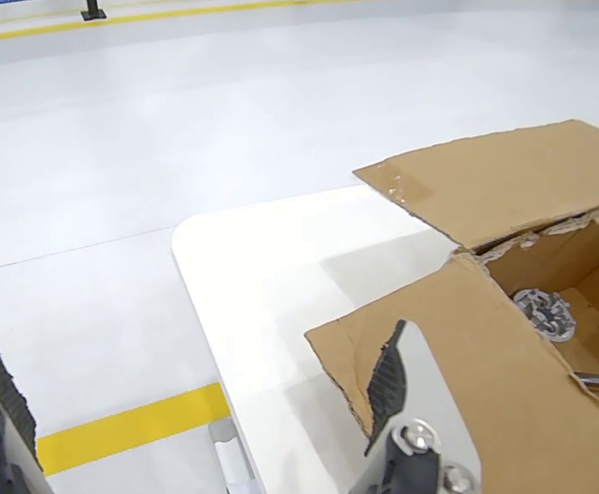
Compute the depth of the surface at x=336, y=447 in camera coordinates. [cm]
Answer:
33.9
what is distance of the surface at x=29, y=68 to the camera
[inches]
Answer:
73.8
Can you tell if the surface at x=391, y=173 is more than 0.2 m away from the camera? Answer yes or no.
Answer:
Yes.
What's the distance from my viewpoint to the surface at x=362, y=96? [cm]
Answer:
222.5
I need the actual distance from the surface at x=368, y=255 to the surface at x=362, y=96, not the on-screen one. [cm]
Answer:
188.4
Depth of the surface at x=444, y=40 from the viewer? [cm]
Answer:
292.2
